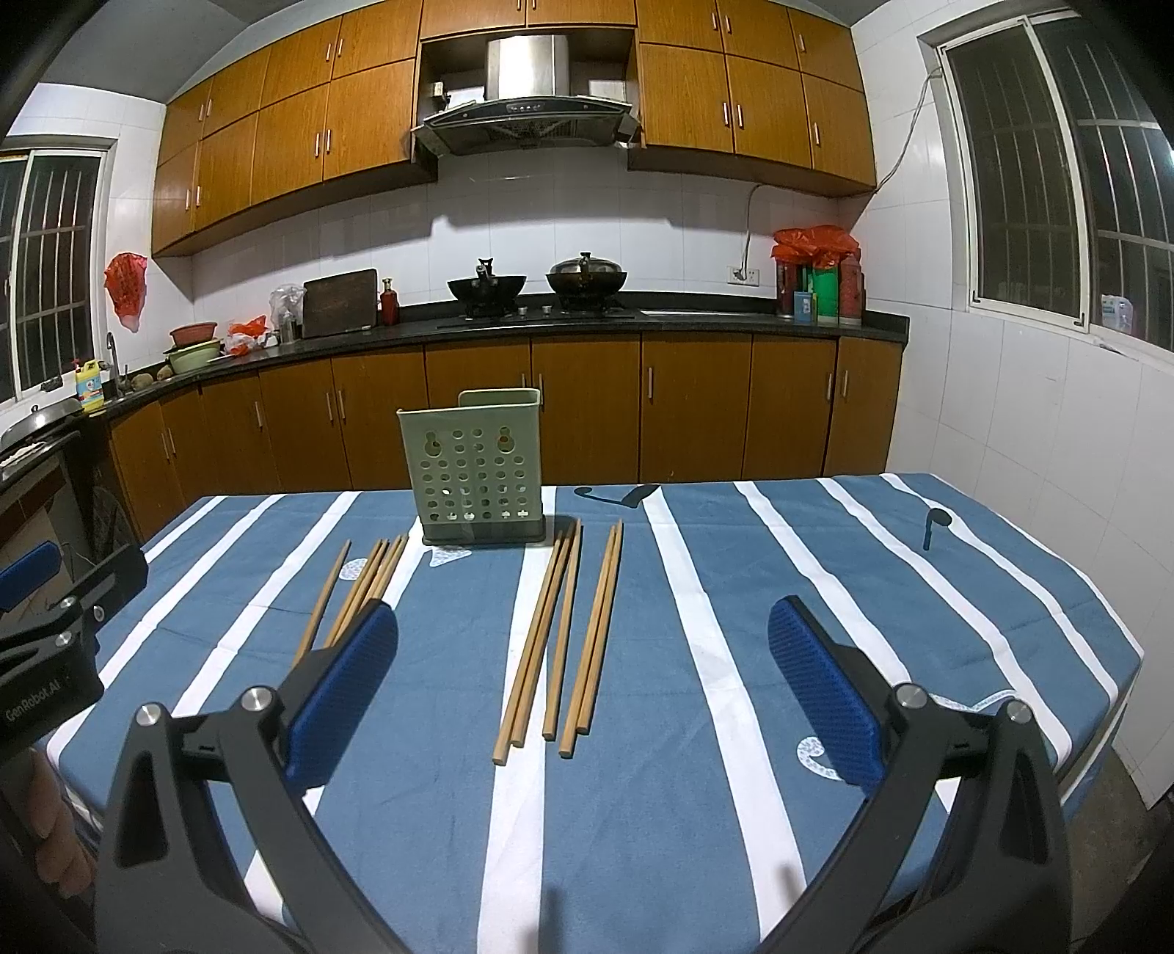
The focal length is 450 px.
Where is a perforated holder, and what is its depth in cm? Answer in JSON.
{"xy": [475, 468], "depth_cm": 41.6}
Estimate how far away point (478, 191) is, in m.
1.734
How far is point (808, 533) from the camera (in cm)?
45.3
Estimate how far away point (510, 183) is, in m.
1.728
